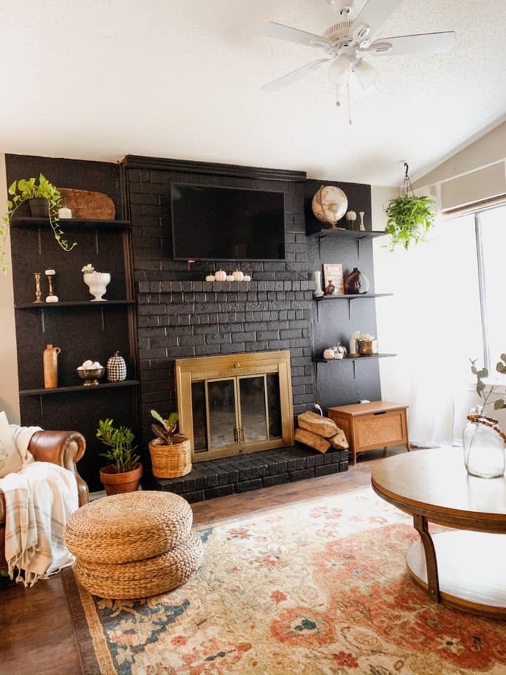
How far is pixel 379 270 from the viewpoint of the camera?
4.81 m

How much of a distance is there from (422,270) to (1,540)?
396 cm

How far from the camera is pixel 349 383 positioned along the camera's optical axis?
464 cm

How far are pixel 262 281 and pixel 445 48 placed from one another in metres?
2.15

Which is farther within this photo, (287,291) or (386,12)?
(287,291)

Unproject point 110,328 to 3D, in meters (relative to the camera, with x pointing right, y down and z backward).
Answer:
(-1.07, -0.07, -3.70)

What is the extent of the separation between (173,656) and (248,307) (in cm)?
266

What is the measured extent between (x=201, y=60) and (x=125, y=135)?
0.83 metres

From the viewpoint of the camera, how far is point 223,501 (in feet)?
11.1

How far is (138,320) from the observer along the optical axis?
3617 mm

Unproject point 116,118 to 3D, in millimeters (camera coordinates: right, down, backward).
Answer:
(-887, -1421, -3199)

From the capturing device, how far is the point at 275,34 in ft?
6.94

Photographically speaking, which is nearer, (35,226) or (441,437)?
(35,226)

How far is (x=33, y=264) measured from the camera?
3480 mm

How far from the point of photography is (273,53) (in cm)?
281

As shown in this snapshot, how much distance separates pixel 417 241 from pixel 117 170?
2660 millimetres

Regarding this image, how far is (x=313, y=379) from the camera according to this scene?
4355 millimetres

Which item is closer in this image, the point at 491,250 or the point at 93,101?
the point at 93,101

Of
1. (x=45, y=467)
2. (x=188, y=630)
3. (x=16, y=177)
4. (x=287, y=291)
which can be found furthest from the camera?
(x=287, y=291)

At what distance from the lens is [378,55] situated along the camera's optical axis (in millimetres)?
2332

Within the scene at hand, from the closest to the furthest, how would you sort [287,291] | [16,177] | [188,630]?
[188,630] → [16,177] → [287,291]

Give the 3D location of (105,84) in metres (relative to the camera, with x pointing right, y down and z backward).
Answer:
(-0.86, -1.48, -2.89)

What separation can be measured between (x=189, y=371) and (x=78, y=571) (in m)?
1.70
